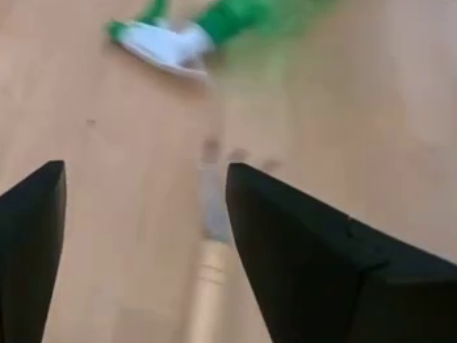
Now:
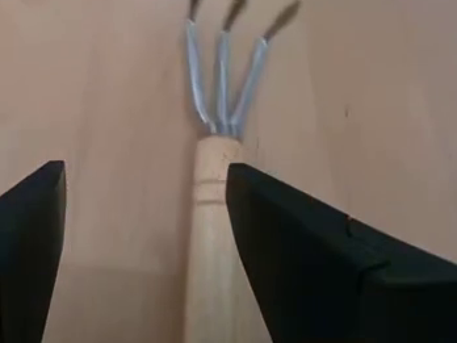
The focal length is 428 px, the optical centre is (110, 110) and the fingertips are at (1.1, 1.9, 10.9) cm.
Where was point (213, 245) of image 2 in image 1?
[206, 306]
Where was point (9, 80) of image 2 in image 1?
[93, 191]
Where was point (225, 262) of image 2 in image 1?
[212, 316]
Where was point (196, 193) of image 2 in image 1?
[199, 272]
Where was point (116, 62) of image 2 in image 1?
[157, 187]
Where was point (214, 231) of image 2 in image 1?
[208, 298]
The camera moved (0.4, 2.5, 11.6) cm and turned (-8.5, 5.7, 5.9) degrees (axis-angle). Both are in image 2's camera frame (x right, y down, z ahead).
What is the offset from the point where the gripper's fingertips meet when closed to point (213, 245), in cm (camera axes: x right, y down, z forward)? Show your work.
Match in image 1: (206, 306)
Lens distortion: small
Corrected for the turn = (206, 306) rotated by (8.5, -5.7, -5.9) degrees = (173, 223)
Parallax in x = 173 - 213 = -40 px
Pixels from centre = 173 - 110 = 63 px
Depth = (focal length × move right - pixels from centre × move ahead) / parallax = (428 × 0.4 - 63 × 11.6) / (-40) = (171.2 - 730.8) / (-40) = -559.6 / (-40) = 14.0 cm
Right of the camera = (x - centre x) × depth / focal length = (213 - 110) × 14.0 / 428 = 3.4 cm
Down from the camera = (y - centre y) × depth / focal length = (245 - 110) × 14.0 / 428 = 4.4 cm
From the fingertips = (right, down, depth) - fingertips = (3.4, 4.4, 14.0) - (1.1, 1.9, 10.9) = (2.3, 2.5, 3.1) cm
Would the fingertips close on that exact spot? no
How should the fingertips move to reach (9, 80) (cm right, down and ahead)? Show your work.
Match in image 1: (93, 191)
Lens distortion: small
Corrected for the turn = (93, 191) rotated by (8.5, -5.7, -5.9) degrees = (56, 130)
Parallax in y = 130 - 80 = 50 px
Pixels from centre = 130 - 110 = 20 px
Depth = (focal length × move down - pixels from centre × move ahead) / parallax = (428 × 2.5 - 20 × 11.6) / 50 = (1070 - 232) / 50 = 838 / 50 = 16.8 cm
Right of the camera = (x - centre x) × depth / focal length = (9 - 110) × 16.8 / 428 = -4.0 cm
Down from the camera = (y - centre y) × depth / focal length = (80 - 110) × 16.8 / 428 = -1.2 cm
From the fingertips = (right, down, depth) - fingertips = (-4.0, -1.2, 16.8) - (1.1, 1.9, 10.9) = (-5.1, -3.1, 5.9) cm
Would the fingertips close on that exact spot? no
